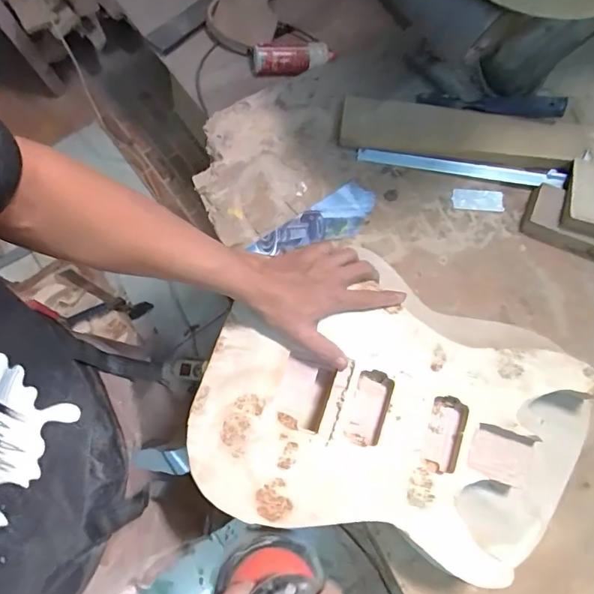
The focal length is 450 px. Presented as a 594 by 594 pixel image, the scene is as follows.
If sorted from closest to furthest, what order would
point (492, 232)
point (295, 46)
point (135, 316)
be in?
point (492, 232)
point (295, 46)
point (135, 316)

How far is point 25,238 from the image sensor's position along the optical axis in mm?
355

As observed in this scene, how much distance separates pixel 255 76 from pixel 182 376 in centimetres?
80.1

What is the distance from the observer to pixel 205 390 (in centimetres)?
50.4

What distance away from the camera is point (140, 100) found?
1453 millimetres

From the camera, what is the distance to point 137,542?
0.54 m

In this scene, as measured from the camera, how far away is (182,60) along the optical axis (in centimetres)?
110.9

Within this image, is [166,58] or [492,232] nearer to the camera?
[492,232]

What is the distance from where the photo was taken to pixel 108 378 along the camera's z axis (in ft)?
1.70

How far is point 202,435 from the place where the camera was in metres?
0.49

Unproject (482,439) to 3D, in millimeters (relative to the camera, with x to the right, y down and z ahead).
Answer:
(207, 160, 496)

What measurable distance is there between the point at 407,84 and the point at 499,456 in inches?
21.17

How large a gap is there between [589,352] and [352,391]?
1.173 feet

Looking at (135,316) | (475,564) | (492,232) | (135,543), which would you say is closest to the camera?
(475,564)

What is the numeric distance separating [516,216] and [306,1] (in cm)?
83.4

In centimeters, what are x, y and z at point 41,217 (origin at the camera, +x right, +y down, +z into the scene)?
(-19.3, -6.0, 34.3)

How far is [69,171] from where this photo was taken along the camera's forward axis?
13.77 inches

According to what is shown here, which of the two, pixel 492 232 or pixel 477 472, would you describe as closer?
pixel 477 472

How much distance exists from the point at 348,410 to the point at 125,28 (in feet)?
4.68

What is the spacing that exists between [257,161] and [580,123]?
48.0 cm

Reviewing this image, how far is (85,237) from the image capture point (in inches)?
14.25

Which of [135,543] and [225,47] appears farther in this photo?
[225,47]

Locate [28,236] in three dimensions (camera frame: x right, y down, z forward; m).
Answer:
(-0.208, -0.047, 0.351)
